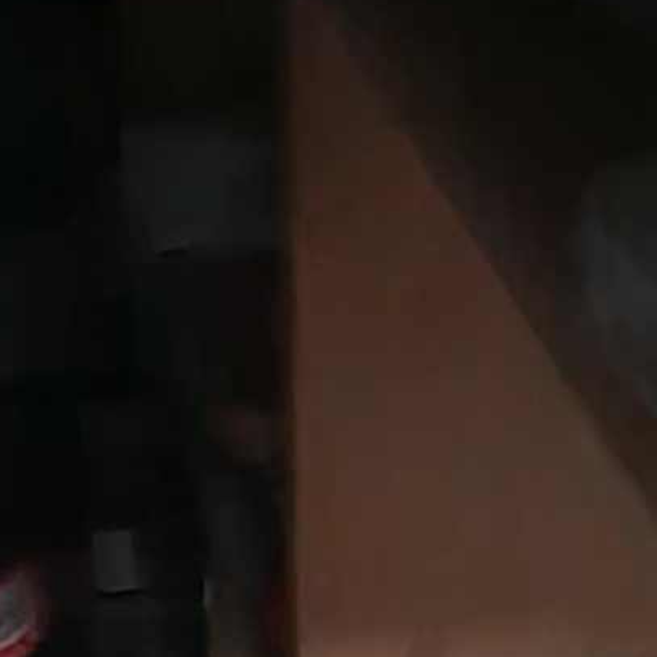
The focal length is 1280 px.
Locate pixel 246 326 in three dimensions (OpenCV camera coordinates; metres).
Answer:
(-0.051, -0.001, 0.800)

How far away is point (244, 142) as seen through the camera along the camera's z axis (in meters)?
0.604

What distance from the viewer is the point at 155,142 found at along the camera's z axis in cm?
61.7

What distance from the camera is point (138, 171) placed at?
0.655 m

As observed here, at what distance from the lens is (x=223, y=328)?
0.806 m

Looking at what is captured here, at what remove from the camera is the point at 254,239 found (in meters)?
0.711

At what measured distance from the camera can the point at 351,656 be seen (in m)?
0.545

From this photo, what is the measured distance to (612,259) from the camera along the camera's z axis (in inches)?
7.41

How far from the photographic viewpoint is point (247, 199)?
66.4 cm

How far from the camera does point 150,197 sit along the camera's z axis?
0.681 m
